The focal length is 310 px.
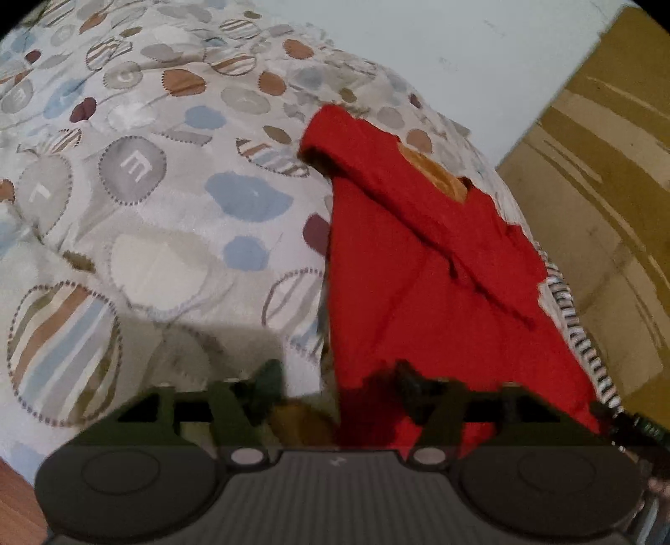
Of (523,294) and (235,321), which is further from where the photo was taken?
(523,294)

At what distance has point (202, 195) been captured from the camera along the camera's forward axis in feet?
0.687

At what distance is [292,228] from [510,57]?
1626 mm

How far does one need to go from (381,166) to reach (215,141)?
0.635 ft

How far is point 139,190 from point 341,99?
43.5 cm

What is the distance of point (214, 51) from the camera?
1.056ft

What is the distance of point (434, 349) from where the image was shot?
216 millimetres

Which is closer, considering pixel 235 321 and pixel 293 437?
pixel 293 437

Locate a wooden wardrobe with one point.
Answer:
(606, 188)

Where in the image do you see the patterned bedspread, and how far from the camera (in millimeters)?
(147, 201), 182 millimeters

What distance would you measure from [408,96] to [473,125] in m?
0.998

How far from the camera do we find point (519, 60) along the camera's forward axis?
1.034 metres

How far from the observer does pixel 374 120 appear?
510mm

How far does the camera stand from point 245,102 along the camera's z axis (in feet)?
1.106

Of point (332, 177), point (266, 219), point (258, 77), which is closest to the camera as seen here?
point (266, 219)

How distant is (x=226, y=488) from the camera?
4.7cm

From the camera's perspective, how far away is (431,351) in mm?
213

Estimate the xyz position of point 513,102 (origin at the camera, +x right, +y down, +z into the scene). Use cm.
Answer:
(90.3, -98.1, 120.4)

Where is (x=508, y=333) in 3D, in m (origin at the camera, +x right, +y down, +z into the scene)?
(0.183, 0.046, 0.299)

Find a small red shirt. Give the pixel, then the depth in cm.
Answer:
(418, 268), 27.6 cm
